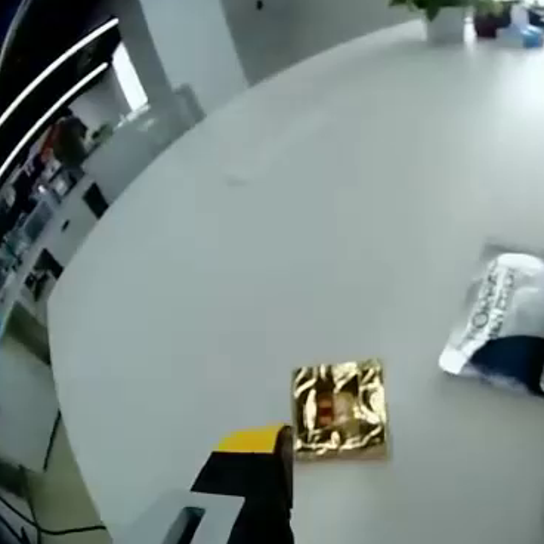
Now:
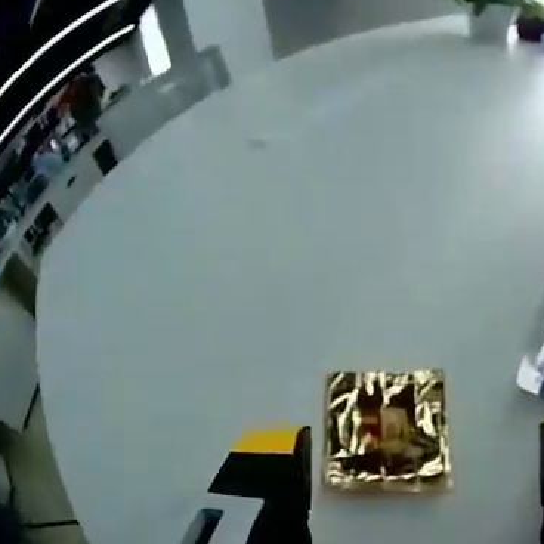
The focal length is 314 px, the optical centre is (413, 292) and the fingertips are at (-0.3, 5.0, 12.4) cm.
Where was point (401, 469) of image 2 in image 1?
[350, 441]
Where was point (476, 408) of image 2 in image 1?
[410, 389]
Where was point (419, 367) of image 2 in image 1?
[363, 358]
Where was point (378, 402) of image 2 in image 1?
[331, 388]
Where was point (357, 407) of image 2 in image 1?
[315, 394]
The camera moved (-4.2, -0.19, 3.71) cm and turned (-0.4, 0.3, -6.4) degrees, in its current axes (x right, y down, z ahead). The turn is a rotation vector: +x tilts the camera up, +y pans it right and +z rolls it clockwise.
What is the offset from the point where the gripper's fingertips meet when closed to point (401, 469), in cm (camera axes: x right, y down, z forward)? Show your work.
Same point in image 1: (350, 441)
Lens distortion: too large to triangulate
Estimated depth ~ 13.2 cm
Right of the camera ~ -0.6 cm
Down from the camera ~ 8.4 cm
Offset = (right, down, depth) - fingertips = (-0.6, 8.4, 13.2) - (-0.3, 5.0, 12.4) = (-0.3, 3.4, 0.8) cm
Is that point where the fingertips would close? no
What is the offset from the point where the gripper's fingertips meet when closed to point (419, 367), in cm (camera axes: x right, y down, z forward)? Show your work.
Same point in image 1: (363, 358)
Lens distortion: small
Without the rotation = (363, 358) rotated by (0.4, -0.3, 6.4) degrees = (354, 350)
Shift in x = 354 - 419 = -65 px
Pixels from centre = 354 - 413 = -59 px
Depth = (focal length * move right - pixels from centre * move ahead) / shift = (314 * (-4.2) - (-59) * 3.71) / (-65) = (-1318.8 - (-218.89)) / (-65) = -1099.91 / (-65) = 16.9 cm
Right of the camera = (x - centre x) * depth / focal length = (419 - 413) * 16.9 / 314 = 0.3 cm
Down from the camera = (y - centre y) * depth / focal length = (367 - 292) * 16.9 / 314 = 4.0 cm
Offset = (right, down, depth) - fingertips = (0.3, 4.0, 16.9) - (-0.3, 5.0, 12.4) = (0.6, -1.0, 4.5) cm
Is that point where the fingertips would close? no
